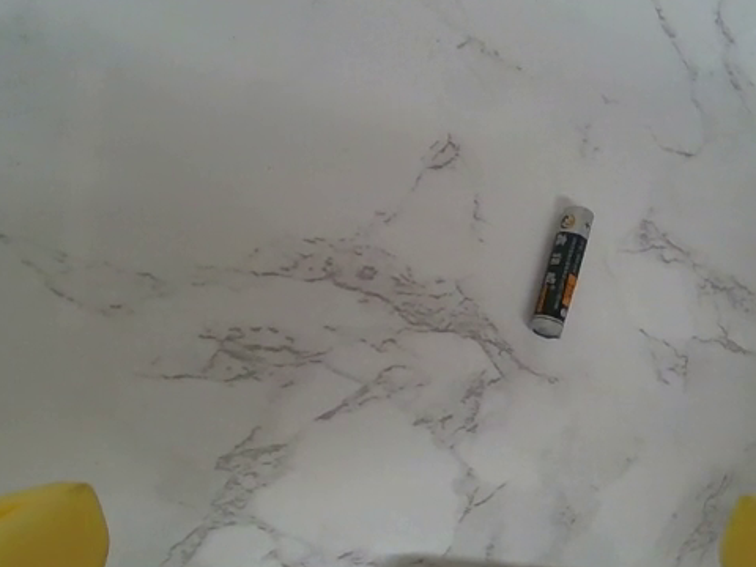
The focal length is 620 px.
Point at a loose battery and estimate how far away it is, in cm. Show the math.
Position in the image: (561, 268)
Endpoints: (543, 336), (578, 206)
Size in the image = sqrt((578 - 543)^2 + (336 - 206)^2) = 135 px
Actual size ≈ 4.4 cm
Distance = focal length * actual size / size in the image = 620 * 4.4 / 135 = 20.2 cm
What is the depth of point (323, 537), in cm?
15.9
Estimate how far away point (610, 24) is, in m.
0.218
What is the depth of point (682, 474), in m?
0.222
